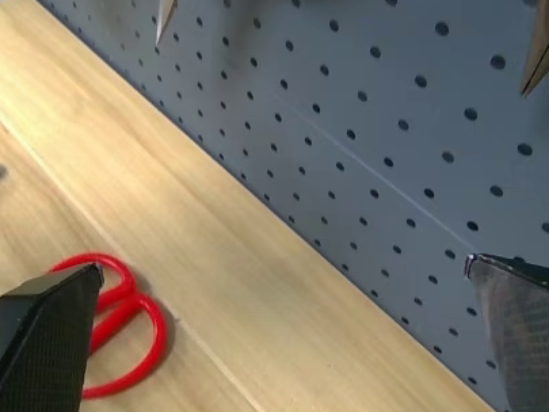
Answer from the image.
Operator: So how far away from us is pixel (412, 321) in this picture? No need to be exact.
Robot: 323mm
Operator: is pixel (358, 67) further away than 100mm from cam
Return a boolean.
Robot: True
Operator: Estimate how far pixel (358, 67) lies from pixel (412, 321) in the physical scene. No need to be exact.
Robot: 159mm
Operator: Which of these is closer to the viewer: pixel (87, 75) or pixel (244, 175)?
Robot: Pixel (244, 175)
